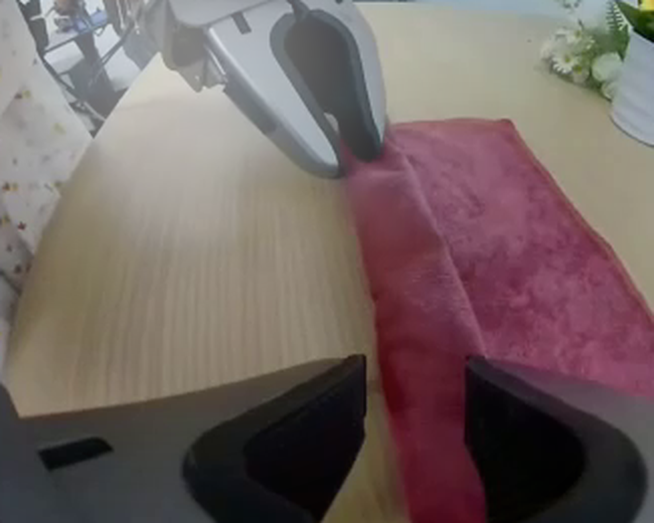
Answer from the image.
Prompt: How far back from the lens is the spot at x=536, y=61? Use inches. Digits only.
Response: 11.8

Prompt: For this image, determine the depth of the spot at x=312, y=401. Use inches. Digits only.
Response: 3.2

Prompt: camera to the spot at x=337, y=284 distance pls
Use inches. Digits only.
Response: 5.8

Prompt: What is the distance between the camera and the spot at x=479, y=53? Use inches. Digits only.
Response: 12.3

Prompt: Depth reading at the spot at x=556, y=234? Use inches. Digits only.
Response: 5.7

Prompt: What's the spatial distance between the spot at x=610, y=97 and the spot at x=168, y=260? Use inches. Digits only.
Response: 18.4

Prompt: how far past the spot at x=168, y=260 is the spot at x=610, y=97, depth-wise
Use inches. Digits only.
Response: 2.3

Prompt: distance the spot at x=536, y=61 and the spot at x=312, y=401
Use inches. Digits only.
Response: 18.9

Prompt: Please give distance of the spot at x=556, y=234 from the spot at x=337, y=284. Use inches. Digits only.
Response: 5.1

